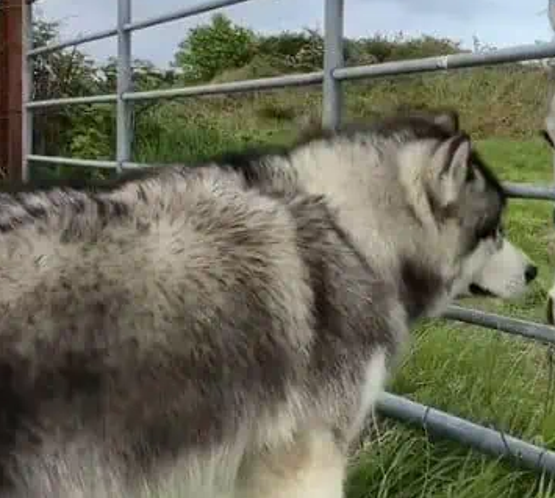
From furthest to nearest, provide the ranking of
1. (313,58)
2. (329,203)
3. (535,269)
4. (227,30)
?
(227,30)
(313,58)
(535,269)
(329,203)

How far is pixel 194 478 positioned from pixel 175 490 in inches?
2.0

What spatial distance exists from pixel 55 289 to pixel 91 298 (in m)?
0.08

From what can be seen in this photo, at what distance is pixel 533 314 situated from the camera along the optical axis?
5762mm

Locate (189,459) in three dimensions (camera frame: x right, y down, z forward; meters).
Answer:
(-0.20, 0.48, 2.34)

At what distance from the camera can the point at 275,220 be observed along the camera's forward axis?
104 inches

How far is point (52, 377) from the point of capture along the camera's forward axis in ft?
6.75

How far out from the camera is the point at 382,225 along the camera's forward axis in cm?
301

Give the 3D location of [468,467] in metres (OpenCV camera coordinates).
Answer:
(0.59, 0.67, 3.11)

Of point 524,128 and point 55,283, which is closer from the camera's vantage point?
point 55,283

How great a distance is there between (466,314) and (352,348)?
0.95m

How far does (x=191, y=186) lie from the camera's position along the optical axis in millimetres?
2669

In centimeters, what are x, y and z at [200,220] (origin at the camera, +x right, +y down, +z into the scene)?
(-19, -7, 249)

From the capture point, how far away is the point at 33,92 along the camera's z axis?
25.7 ft

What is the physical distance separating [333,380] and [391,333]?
0.36 m

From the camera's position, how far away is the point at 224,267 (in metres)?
2.41

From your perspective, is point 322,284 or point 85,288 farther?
point 322,284

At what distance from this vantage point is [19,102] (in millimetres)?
7797

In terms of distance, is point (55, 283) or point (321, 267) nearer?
point (55, 283)

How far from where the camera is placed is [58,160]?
670cm

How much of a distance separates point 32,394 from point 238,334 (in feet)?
1.69

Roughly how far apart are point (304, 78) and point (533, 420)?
5.11 ft

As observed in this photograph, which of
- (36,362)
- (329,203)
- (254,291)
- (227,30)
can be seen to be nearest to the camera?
(36,362)
